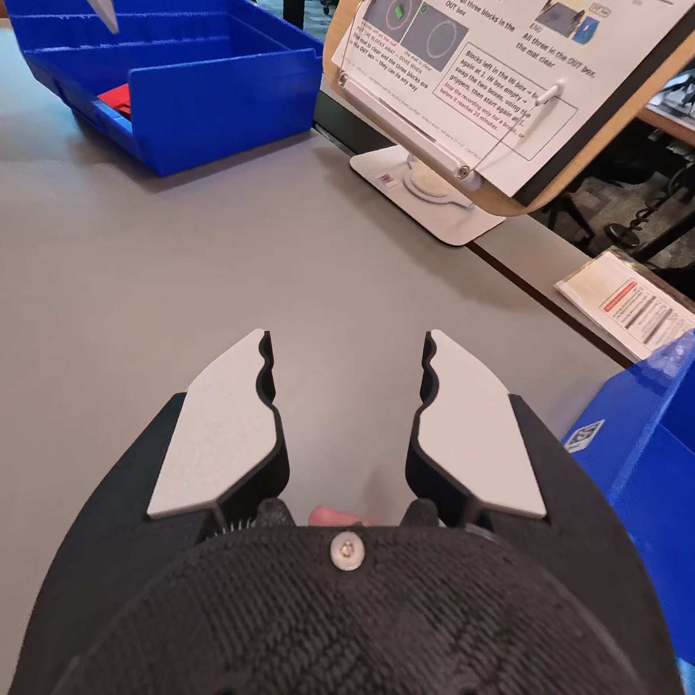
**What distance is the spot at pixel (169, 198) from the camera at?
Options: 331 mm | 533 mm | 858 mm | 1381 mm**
331 mm

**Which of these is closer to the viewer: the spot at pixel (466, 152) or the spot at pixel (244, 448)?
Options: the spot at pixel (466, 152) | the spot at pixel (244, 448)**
the spot at pixel (244, 448)

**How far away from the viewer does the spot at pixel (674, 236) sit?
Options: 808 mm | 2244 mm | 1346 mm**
1346 mm

